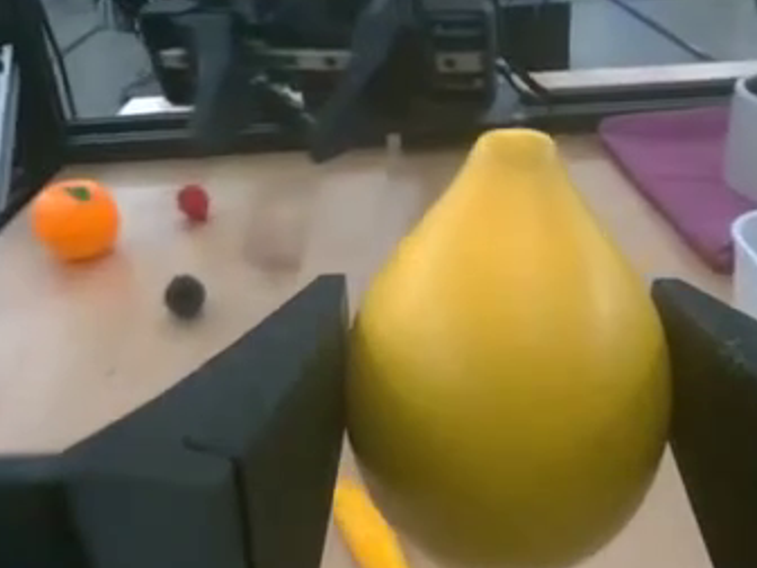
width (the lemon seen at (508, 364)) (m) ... 0.044
